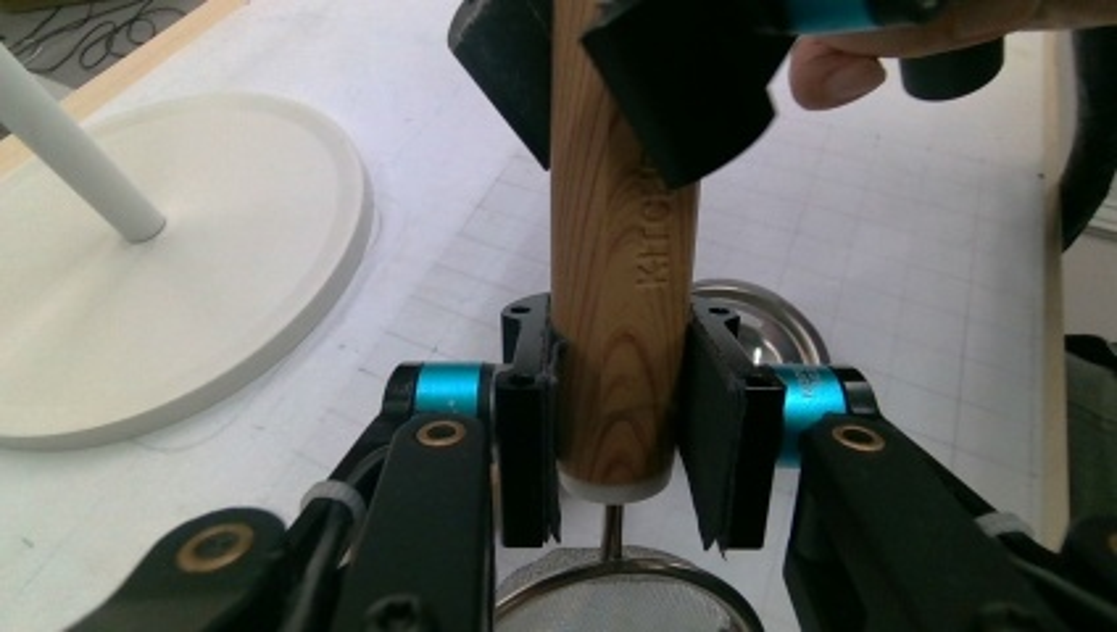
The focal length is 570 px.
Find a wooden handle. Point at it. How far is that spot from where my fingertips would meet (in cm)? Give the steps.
Where the fingertips would meet: pixel (607, 353), depth ≈ 11.4 cm
Wooden handle: pixel (623, 219), depth ≈ 8.0 cm
Forward = object depth - fingertip depth = 8.0 - 11.4 = -3.4 cm
Right of the fingertips ≈ -0.1 cm
Down from the fingertips ≈ -2.1 cm
Total distance = √(forward² + right² + down²) = √((-3.4)² + (-0.1)² + (-2.1)²) = 4.0 cm
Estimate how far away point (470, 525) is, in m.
0.054
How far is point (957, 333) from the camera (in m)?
0.223
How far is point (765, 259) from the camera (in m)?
0.250
